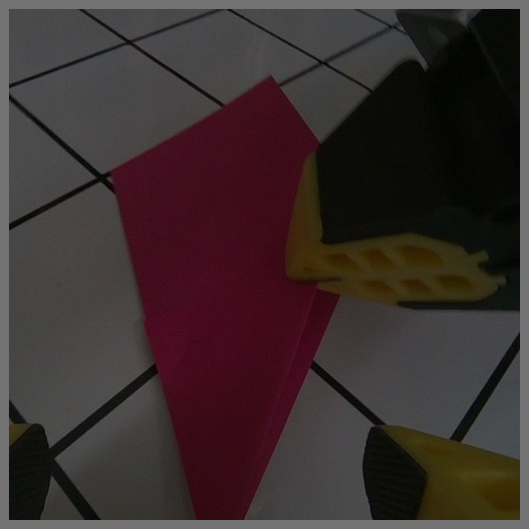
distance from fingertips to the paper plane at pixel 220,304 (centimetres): 10
